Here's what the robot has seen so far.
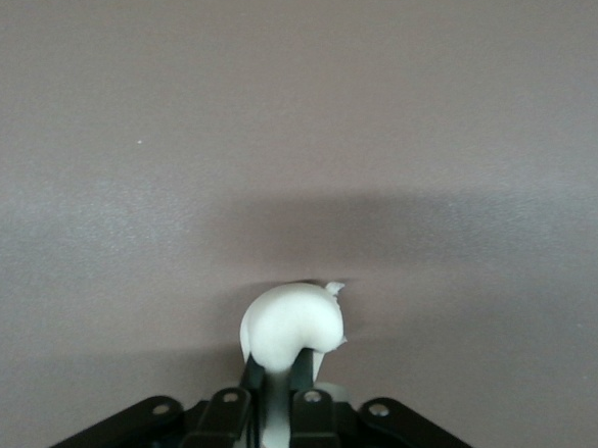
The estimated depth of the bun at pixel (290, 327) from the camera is 145 millimetres.
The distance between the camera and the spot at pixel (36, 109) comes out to 167 millimetres.
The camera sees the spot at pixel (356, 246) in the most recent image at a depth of 175 millimetres.
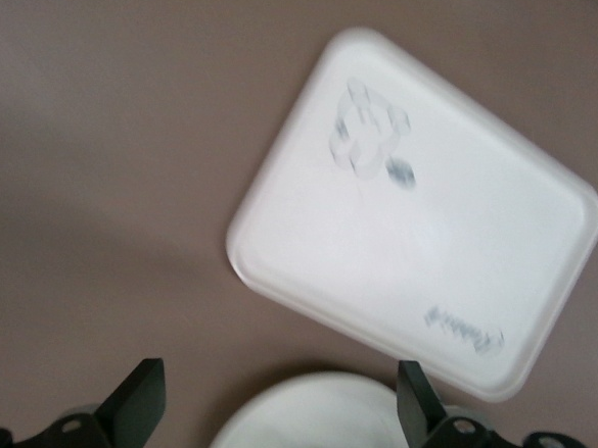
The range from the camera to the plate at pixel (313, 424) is 328 millimetres.
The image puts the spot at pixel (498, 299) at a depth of 358 millimetres.
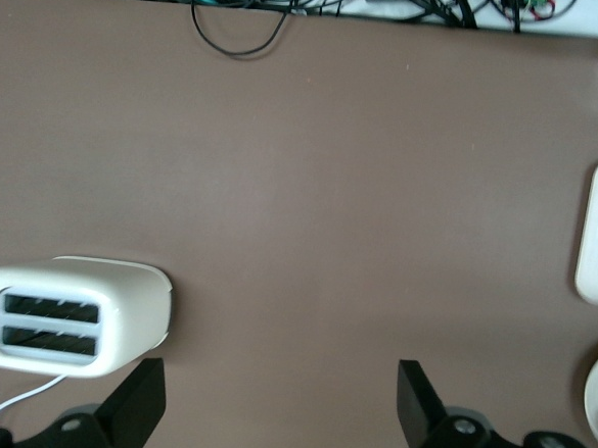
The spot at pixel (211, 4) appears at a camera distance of 646 millimetres.
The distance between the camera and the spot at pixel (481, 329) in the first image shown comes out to 178 millimetres.
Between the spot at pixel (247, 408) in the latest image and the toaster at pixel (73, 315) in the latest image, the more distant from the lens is the spot at pixel (247, 408) in the latest image.
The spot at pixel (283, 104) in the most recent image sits 634 millimetres from the camera.
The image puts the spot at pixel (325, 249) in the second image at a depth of 319 millimetres.
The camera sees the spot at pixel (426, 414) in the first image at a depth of 176 millimetres.
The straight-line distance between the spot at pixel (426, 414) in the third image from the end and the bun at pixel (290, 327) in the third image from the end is 85 millimetres.
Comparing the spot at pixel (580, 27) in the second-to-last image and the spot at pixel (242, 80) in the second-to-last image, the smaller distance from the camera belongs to the spot at pixel (242, 80) in the second-to-last image.
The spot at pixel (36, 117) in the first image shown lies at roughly 167 millimetres from the camera.
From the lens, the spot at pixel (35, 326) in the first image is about 166 millimetres away.
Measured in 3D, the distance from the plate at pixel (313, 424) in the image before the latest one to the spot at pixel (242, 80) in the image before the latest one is 285 millimetres.
